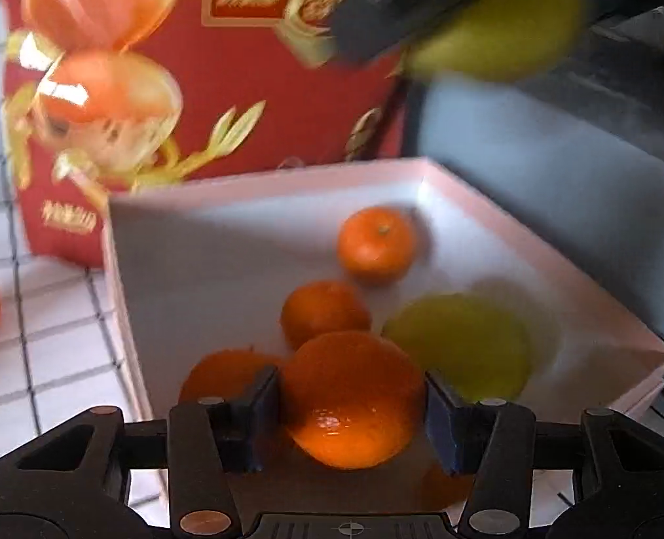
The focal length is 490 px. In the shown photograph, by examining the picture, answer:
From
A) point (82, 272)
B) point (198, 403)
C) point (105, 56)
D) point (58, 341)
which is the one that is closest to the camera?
point (198, 403)

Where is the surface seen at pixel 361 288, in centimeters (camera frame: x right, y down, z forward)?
(1.7, 1.1, 28.6)

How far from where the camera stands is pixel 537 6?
0.290 ft

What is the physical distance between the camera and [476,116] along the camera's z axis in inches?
12.01

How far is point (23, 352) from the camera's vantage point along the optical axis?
0.726 ft

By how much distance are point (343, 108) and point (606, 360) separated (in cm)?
19.3

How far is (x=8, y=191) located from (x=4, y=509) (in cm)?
29.0

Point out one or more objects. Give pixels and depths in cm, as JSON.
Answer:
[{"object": "pink box", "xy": [597, 307], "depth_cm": 20.6}, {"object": "orange", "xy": [351, 398], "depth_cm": 12.5}, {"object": "green pear", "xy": [457, 345], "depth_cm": 19.0}]

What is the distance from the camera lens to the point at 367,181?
0.288 meters

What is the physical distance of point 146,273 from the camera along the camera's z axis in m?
0.247

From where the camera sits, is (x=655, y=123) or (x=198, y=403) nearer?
(x=198, y=403)

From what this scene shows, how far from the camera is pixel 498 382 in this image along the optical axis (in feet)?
0.604

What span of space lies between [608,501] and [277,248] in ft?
0.777

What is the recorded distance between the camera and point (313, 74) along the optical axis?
0.249m

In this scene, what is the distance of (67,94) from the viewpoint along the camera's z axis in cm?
21.9

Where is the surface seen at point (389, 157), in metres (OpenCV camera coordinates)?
(0.038, -0.074, 0.319)

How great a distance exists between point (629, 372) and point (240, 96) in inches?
9.13

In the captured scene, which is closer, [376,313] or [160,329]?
[160,329]
